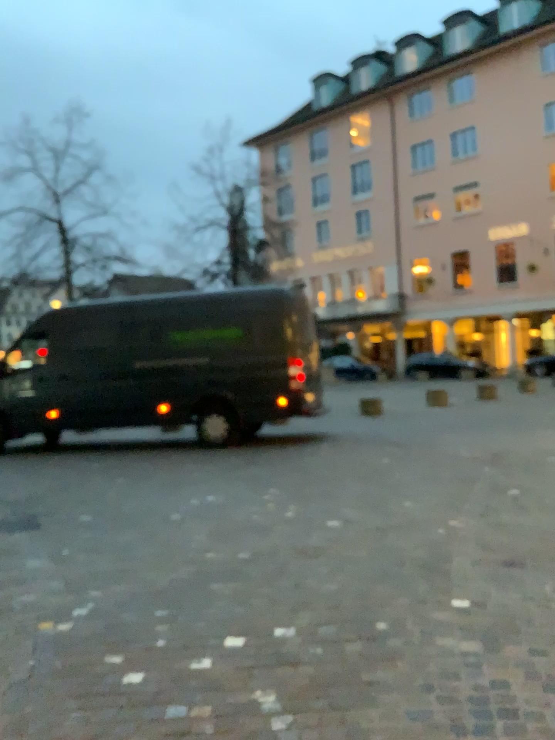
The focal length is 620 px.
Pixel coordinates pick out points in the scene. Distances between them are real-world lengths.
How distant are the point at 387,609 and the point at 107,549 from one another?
7.99 feet

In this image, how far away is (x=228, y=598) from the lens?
12.1 ft

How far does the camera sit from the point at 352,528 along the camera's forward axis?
4.94 metres

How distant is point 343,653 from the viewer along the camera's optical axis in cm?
289

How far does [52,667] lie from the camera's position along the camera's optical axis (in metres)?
2.95

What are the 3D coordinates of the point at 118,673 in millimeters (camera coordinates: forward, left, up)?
(2836, 716, -1415)

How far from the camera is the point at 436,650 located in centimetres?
286

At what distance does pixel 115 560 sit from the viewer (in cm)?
457

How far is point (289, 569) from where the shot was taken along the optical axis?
4.12 m

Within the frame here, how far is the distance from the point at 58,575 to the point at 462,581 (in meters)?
2.72

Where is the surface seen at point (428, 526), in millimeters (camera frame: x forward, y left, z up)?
(4879, -1184, -1283)

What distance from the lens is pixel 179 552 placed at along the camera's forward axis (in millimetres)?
4656

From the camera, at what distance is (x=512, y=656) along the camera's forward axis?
2.77 m

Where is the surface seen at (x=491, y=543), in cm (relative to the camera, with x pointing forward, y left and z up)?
(436, -150, -127)
